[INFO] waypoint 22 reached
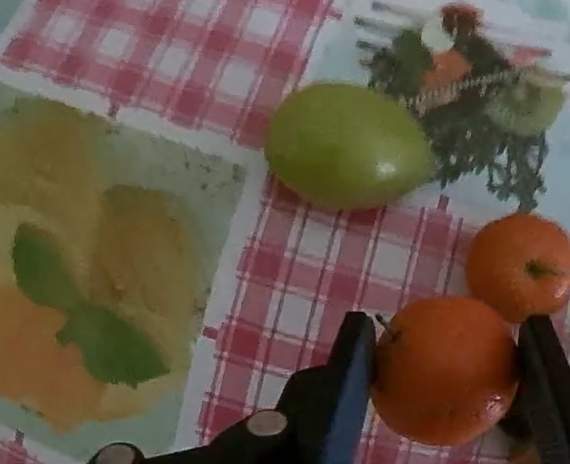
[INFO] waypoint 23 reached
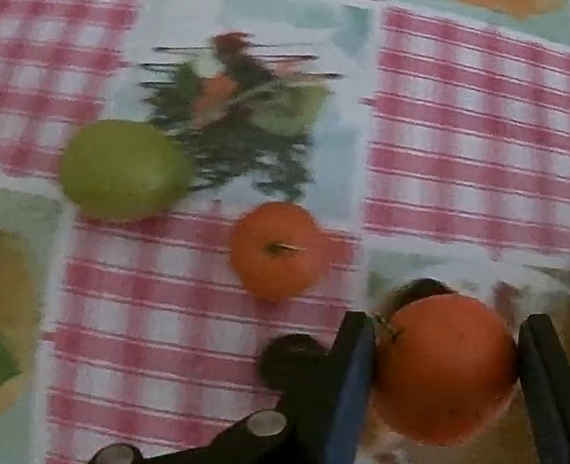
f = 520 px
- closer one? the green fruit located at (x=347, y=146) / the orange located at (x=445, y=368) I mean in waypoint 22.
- The orange
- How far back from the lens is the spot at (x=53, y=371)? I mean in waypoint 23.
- 19.6 cm
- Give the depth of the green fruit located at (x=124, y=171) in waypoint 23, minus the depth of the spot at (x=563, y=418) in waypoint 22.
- 11.5 cm
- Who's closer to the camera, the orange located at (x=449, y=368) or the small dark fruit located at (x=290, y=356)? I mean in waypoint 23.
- The orange
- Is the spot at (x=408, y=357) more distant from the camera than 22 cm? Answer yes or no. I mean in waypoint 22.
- No
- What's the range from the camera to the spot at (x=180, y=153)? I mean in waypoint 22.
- 17.9 cm
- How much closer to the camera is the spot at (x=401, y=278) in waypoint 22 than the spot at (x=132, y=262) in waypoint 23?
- 3.7 cm
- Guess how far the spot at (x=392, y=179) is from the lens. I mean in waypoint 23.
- 22.6 cm
